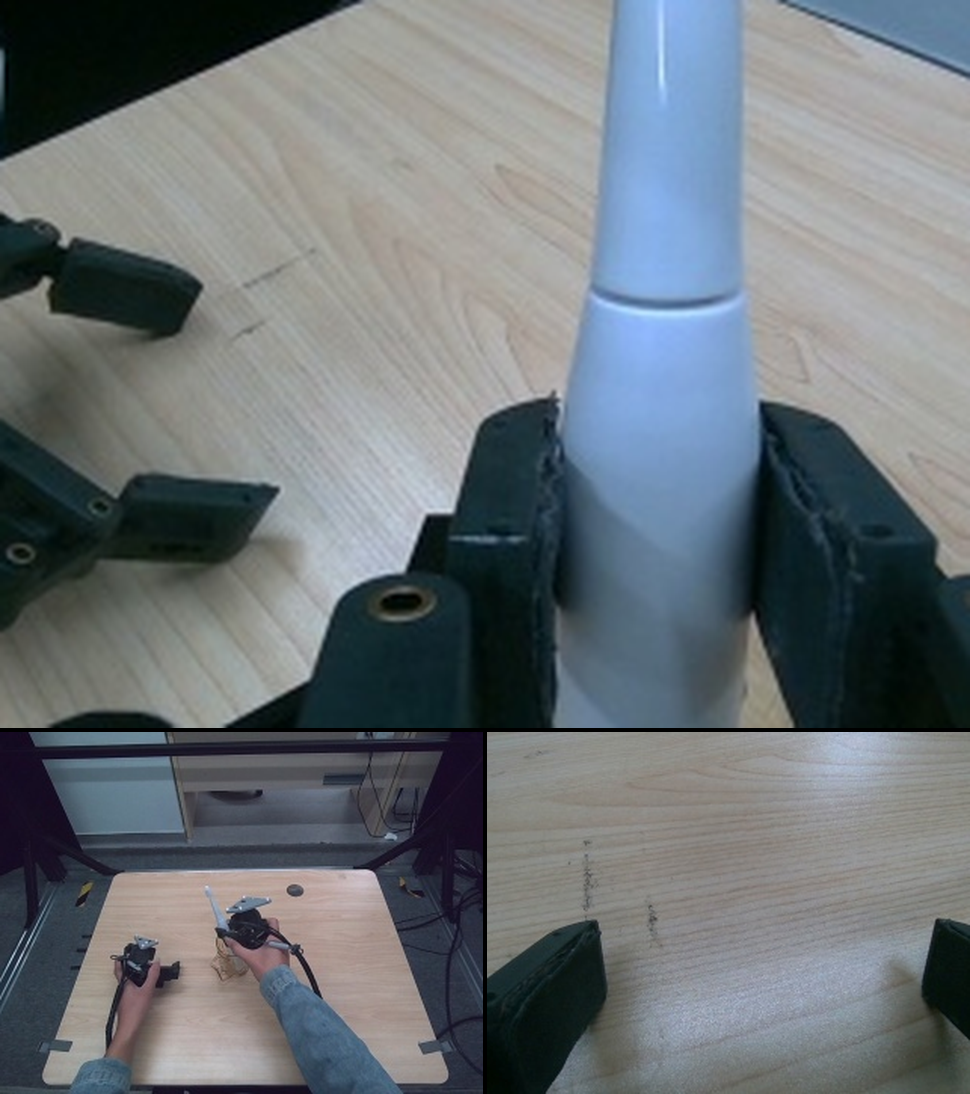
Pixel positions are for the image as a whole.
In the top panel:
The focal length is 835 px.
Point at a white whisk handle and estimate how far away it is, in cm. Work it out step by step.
Pixel: (660, 434)
Edges: (561, 416), (756, 418)
Apparent size = sqrt((756 - 561)^2 + (418 - 416)^2) = 195 px
Real size: about 2.2 cm
Distance from the camera = focal length * real size / apparent size = 835 * 2.2 / 195 = 9.4 cm
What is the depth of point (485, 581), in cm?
7.5
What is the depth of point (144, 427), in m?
0.26
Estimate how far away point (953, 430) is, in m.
0.24
